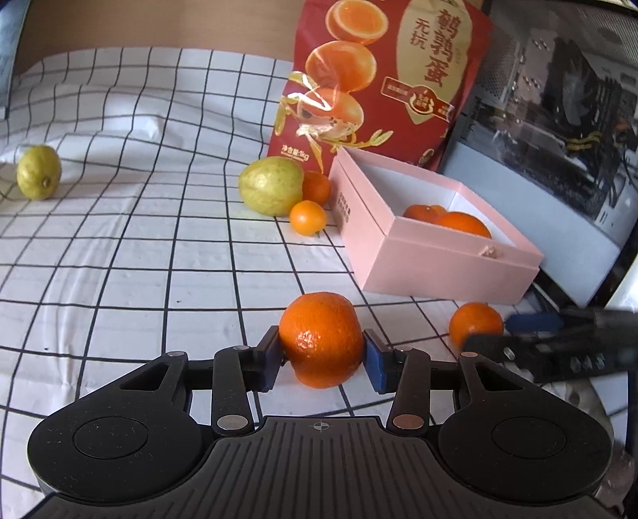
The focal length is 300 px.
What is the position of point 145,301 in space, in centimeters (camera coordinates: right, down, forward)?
(-11.0, 2.4, 16.4)

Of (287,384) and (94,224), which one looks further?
(94,224)

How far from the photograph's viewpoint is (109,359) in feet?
0.408

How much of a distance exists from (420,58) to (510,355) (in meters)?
0.360

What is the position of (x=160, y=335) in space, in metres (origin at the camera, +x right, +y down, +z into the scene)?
(-0.090, 0.041, 0.149)

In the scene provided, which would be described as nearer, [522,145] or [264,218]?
[264,218]

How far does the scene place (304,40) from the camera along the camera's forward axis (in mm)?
300

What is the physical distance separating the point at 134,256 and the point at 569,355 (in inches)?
11.73

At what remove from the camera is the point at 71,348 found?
118mm

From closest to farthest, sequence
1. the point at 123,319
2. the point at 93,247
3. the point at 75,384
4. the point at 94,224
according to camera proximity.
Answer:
the point at 75,384, the point at 123,319, the point at 93,247, the point at 94,224

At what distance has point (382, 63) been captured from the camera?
12.12 inches

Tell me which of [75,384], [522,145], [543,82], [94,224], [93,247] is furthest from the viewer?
[522,145]

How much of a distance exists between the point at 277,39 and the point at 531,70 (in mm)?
368

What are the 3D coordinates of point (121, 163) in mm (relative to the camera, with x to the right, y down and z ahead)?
(-243, -123, 292)

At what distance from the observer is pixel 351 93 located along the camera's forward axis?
0.327 metres

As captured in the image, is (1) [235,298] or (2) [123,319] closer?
(2) [123,319]

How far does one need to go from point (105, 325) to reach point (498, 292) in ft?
1.083

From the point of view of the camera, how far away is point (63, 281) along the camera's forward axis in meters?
0.150

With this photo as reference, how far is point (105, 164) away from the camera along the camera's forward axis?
0.281m

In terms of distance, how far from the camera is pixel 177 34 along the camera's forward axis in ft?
0.963

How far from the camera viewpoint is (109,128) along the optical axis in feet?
0.930

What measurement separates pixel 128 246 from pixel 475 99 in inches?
21.06

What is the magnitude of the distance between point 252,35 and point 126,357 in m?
0.427
